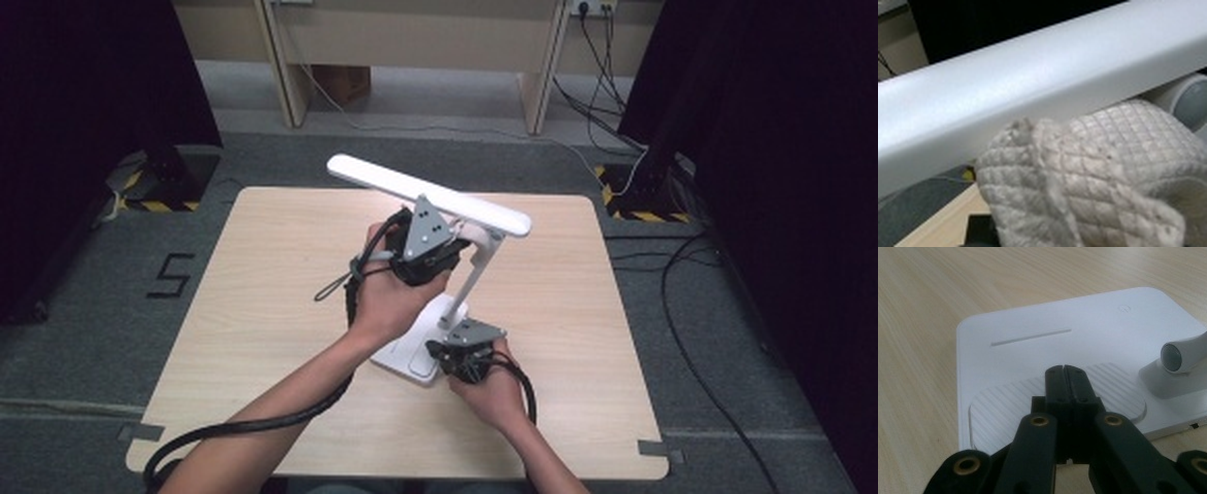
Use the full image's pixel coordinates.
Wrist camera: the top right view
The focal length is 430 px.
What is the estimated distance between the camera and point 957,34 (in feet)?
4.954

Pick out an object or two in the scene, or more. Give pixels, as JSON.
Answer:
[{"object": "hinge", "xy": [1192, 102]}]

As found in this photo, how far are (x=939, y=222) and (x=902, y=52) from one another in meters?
1.332

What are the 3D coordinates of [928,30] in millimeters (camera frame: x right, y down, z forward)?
(-391, -315, 1454)

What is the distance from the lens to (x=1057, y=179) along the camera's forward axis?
70 millimetres

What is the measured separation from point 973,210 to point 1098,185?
19.46 inches

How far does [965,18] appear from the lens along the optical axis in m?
1.485

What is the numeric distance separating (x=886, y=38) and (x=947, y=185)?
0.633 meters

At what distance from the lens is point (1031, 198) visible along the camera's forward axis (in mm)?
72

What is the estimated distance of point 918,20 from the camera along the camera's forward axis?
1.426 meters

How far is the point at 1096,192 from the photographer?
6.8 cm

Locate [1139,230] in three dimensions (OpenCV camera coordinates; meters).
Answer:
(0.015, 0.016, 0.064)

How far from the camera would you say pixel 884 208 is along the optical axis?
1.698 metres

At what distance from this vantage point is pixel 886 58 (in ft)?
5.510
